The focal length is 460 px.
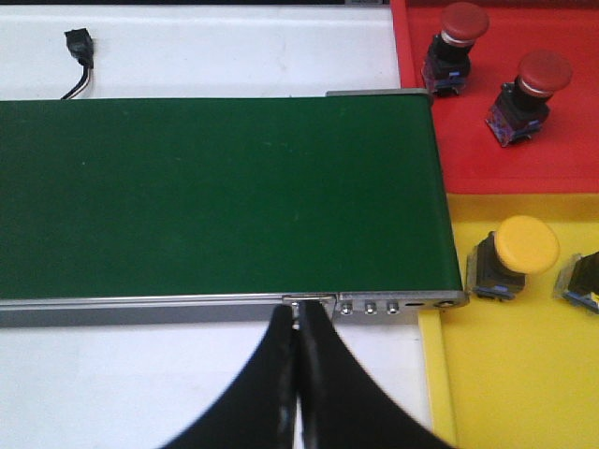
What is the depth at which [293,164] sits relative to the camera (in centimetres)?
31.5

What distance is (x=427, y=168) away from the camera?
1.032 feet

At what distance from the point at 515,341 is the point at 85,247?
297mm

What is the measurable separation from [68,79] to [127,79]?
55 mm

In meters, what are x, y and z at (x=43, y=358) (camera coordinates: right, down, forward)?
(-0.178, 0.102, 0.328)

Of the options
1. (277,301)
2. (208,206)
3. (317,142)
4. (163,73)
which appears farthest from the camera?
(163,73)

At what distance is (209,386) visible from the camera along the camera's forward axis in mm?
320

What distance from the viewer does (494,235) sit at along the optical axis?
291mm

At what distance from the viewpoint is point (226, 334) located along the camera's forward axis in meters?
0.335

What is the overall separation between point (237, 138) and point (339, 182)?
79 mm

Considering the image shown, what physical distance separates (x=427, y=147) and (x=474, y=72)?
0.517 ft

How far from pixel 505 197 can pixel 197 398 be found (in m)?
0.266

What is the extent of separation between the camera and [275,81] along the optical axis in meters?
0.432

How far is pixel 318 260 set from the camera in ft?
0.939

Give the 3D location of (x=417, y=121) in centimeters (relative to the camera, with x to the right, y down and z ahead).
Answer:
(8.7, -6.6, 33.0)

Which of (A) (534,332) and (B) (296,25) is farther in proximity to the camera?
(B) (296,25)

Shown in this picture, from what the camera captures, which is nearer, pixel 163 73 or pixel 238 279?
pixel 238 279

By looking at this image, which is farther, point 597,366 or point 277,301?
point 597,366

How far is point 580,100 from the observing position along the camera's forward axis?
1.367 ft

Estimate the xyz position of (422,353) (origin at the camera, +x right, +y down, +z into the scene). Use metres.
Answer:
(0.084, 0.093, 0.308)

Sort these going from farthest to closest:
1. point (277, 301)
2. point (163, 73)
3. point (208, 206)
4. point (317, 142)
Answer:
point (163, 73) → point (317, 142) → point (208, 206) → point (277, 301)

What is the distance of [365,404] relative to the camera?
71 mm

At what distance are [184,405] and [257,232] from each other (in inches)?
5.13
